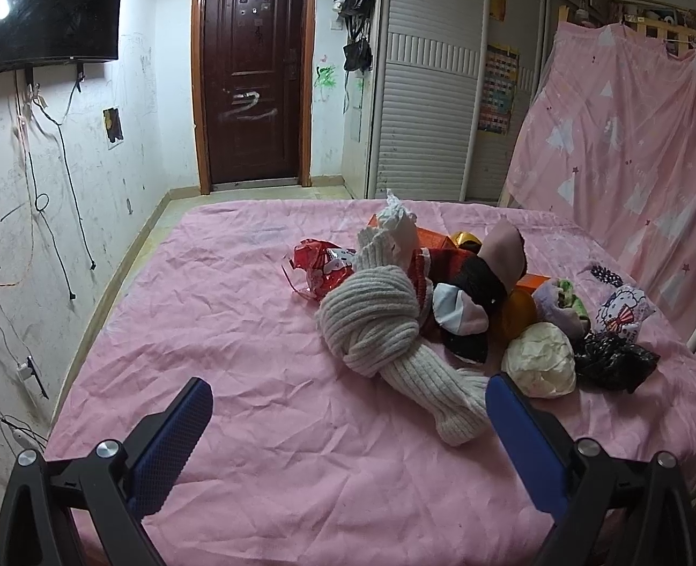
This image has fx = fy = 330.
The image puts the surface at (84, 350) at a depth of 0.99m.
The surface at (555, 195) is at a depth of 1.36m.
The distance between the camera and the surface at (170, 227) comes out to 1.94m.
